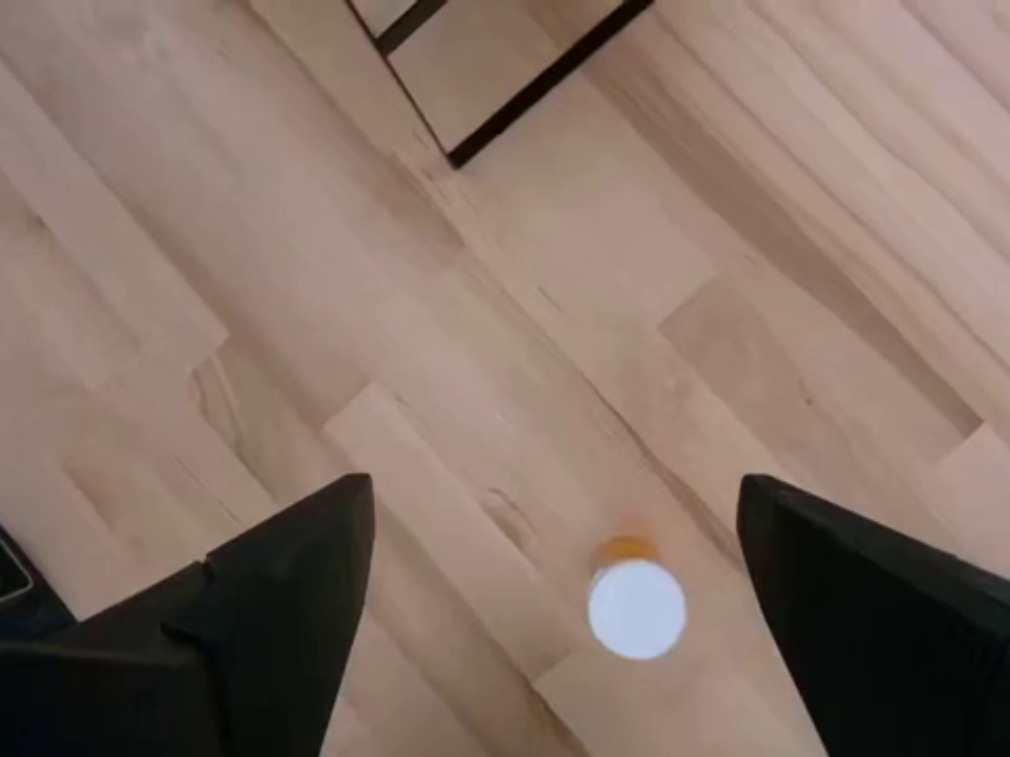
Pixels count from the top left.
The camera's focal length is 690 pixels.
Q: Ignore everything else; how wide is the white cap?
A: 4.3 cm.
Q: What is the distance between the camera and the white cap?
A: 31.2 cm.
